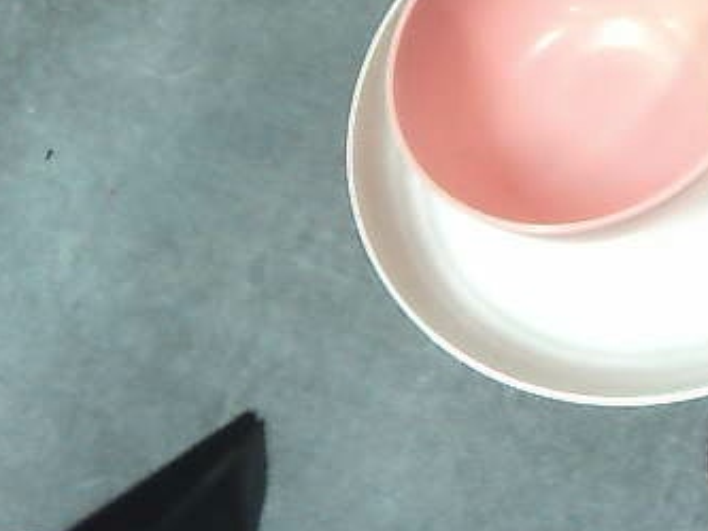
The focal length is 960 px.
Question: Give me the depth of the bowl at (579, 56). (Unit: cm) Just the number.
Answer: 34.2

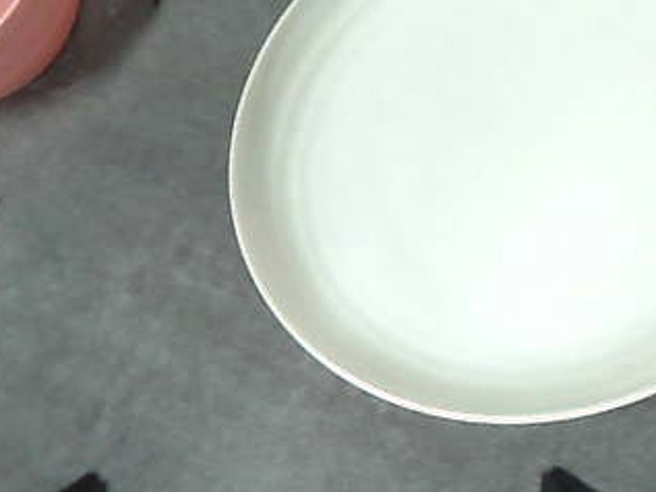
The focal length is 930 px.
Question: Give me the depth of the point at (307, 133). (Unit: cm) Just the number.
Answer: 34.8

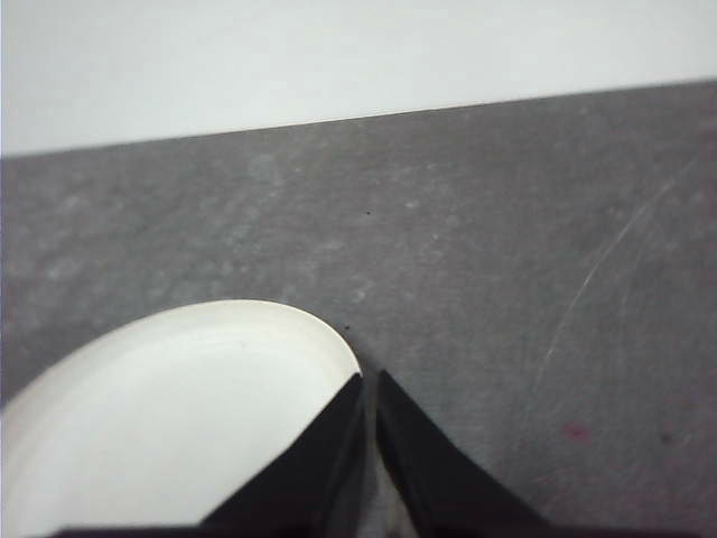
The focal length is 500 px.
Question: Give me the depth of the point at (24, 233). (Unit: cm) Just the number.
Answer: 53.6

